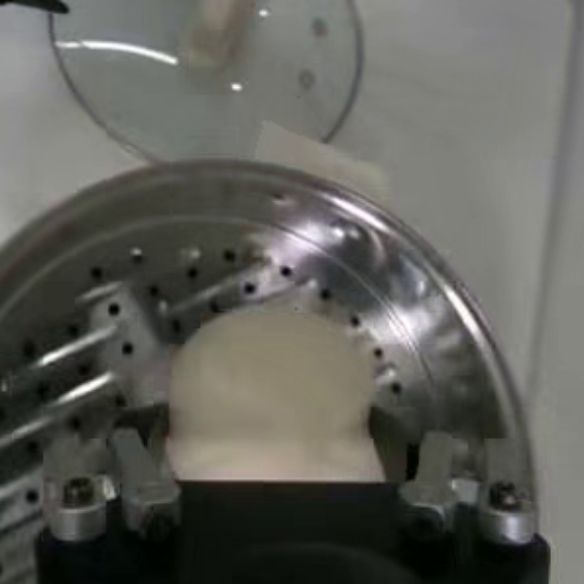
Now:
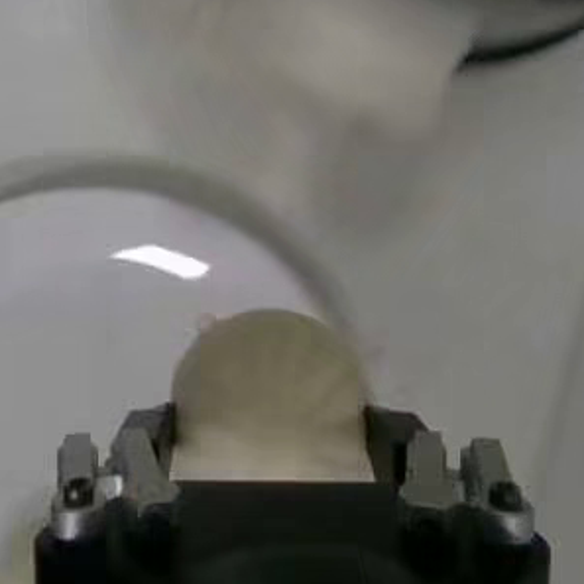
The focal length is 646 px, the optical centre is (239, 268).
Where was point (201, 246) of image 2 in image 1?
out of view
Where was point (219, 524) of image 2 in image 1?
on the gripper
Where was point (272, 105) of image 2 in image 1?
out of view
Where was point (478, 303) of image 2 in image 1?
out of view
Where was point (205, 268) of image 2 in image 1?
out of view
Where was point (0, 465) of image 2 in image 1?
out of view
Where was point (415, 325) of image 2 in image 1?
out of view
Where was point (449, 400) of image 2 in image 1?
out of view
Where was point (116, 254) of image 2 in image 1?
out of view
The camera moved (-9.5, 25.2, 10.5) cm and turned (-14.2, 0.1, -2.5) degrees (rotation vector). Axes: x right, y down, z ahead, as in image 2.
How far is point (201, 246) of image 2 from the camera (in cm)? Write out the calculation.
In image 1: out of view, so can't triangulate
Estimated depth ≈ 37.3 cm
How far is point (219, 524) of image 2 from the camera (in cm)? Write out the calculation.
In image 1: it moves with the camera, so can't triangulate
Estimated depth ≈ 14.6 cm
